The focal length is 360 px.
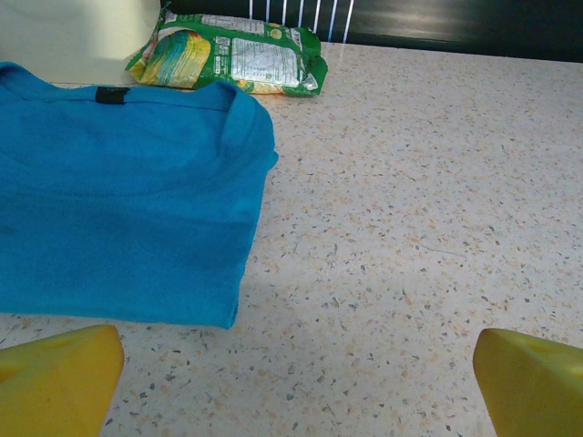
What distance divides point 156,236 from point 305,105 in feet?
0.630

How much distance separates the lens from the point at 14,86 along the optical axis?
0.738ft

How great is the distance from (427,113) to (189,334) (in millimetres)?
275

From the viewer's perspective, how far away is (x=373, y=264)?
206mm

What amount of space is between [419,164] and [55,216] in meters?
0.237

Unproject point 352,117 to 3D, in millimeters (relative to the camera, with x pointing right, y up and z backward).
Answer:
(52, 85, -302)

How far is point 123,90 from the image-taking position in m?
0.222

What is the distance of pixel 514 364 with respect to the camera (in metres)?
0.076

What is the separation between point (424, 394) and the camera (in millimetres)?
161

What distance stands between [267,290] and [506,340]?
0.410 feet

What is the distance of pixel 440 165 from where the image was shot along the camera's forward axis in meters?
0.272

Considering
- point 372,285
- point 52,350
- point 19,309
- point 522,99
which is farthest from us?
point 522,99

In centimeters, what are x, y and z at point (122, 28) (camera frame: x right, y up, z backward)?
(-13.1, 14.7, -27.2)

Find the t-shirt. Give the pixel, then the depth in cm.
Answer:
[118,219], 16.9 cm

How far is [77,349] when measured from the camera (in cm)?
7.6

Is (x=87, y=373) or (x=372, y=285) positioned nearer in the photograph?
(x=87, y=373)

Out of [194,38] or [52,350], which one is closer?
[52,350]

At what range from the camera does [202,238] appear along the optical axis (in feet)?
0.560
